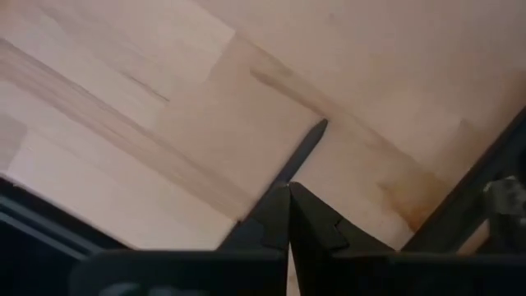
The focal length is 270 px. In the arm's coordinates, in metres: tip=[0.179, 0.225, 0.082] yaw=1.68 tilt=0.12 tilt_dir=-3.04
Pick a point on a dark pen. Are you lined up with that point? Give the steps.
Dark pen: at (303, 150)
Spot straight below the gripper: (276, 141)
Error right in the picture: about 0.020 m
Error up in the picture: about -0.006 m
Picture right, in the arm's axes = (cos(yaw), sin(yaw)) = (cos(1.68), sin(1.68)) = (-0.109, 0.994)
Picture up, in the arm's axes = (-sin(yaw), cos(yaw)) = (-0.994, -0.109)
Move = error right * picture right + error up * picture up = 0.020 * (-0.109, 0.994) + (-0.006) * (-0.994, -0.109) = (0.004, 0.021) m
New position = tip + move = (0.179, 0.225) + (0.004, 0.021) = (0.183, 0.246) m
Length of the move = sqrt(0.004^2 + 0.021^2) = 0.021 m
Lined up (within 0.02 m)? 0.021 >= 0.02, so no
